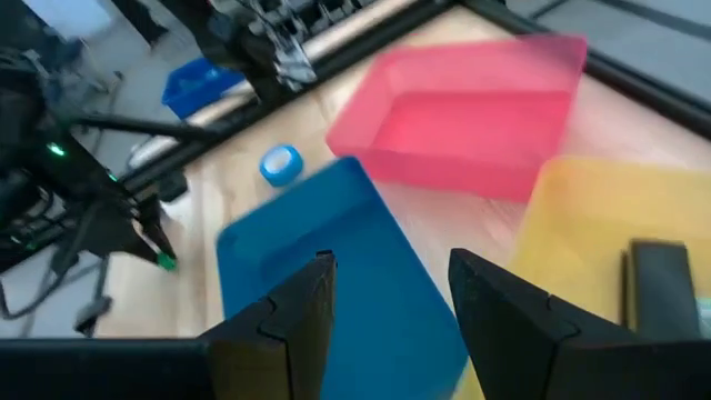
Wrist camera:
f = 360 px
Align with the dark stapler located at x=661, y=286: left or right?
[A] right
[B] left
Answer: A
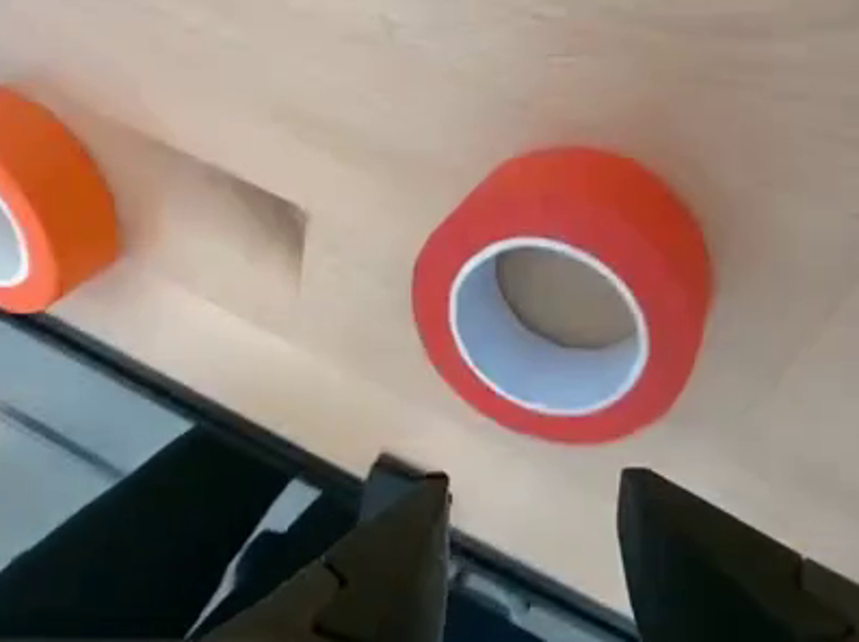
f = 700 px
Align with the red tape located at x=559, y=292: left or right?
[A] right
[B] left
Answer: A
